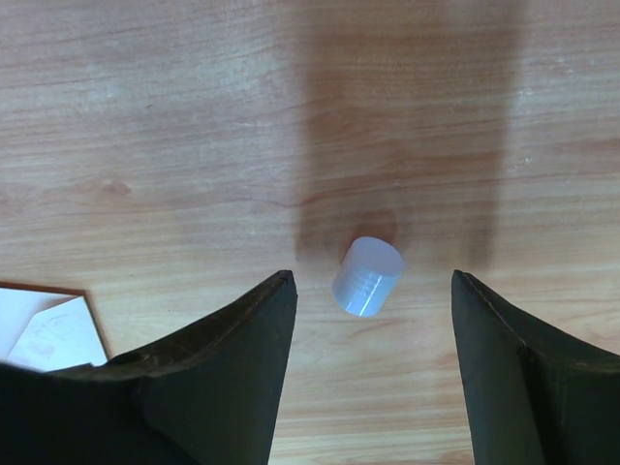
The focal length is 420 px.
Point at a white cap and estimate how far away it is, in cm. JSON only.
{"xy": [369, 273], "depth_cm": 13.6}
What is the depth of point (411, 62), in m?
0.117
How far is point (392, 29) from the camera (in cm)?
11.2
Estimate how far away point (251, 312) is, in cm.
9.9
